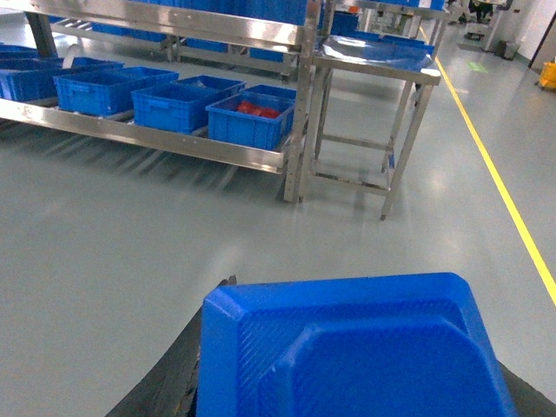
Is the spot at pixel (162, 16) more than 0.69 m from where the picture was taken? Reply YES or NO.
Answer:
YES
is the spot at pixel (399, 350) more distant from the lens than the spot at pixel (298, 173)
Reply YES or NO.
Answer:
NO
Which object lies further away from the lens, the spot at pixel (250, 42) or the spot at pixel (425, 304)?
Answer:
The spot at pixel (250, 42)
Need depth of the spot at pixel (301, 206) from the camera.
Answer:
1.98 m
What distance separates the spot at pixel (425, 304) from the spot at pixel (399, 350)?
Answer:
0.01 m
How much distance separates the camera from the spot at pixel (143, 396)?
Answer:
0.07 m
